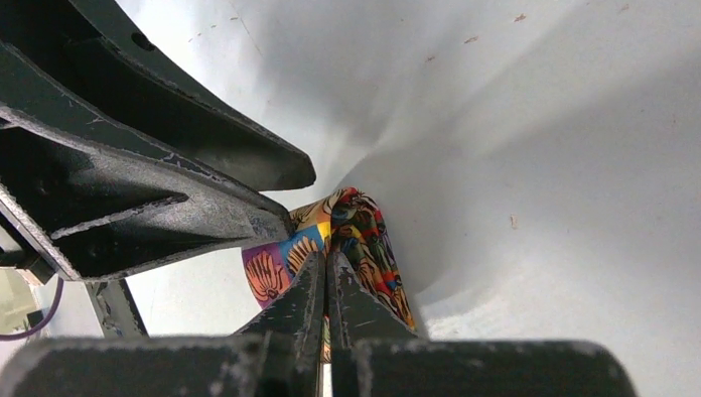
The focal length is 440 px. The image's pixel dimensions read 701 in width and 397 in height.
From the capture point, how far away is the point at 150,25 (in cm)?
27.4

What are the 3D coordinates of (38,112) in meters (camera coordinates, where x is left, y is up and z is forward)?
(0.086, 0.024, 0.114)

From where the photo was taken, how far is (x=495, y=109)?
5.31 inches

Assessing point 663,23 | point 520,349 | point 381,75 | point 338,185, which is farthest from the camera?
point 338,185

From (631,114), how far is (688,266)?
0.040 metres

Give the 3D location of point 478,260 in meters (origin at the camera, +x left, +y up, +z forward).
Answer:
(-0.043, -0.021, 0.148)

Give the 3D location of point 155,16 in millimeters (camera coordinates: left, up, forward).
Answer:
(123, 114, 267)

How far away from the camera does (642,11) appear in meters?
0.106

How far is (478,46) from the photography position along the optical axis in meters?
0.134

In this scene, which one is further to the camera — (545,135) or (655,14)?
(545,135)

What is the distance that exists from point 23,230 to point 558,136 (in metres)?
0.172

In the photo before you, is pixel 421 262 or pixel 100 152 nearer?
pixel 100 152

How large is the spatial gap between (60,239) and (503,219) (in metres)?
0.146

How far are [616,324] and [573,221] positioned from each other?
0.031 m

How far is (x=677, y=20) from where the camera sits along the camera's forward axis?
102mm

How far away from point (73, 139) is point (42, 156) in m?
0.027

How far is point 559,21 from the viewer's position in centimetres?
11.8

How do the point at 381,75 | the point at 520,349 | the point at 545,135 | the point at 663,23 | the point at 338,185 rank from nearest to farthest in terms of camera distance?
1. the point at 520,349
2. the point at 663,23
3. the point at 545,135
4. the point at 381,75
5. the point at 338,185

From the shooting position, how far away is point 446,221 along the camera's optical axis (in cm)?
15.4

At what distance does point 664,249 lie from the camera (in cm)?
11.2

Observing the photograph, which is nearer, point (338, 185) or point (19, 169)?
point (19, 169)

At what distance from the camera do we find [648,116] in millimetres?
109

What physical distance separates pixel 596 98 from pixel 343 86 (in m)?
0.090
